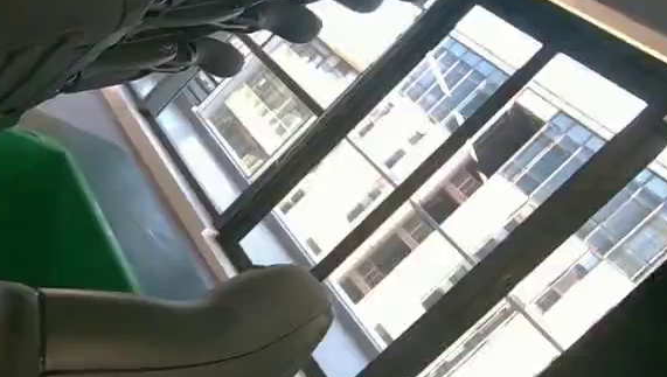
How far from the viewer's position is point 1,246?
1.632ft

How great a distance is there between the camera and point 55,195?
50.8 centimetres

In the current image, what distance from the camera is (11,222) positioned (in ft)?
1.647

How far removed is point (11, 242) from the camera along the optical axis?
498mm

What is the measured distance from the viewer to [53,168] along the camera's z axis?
51.6 cm
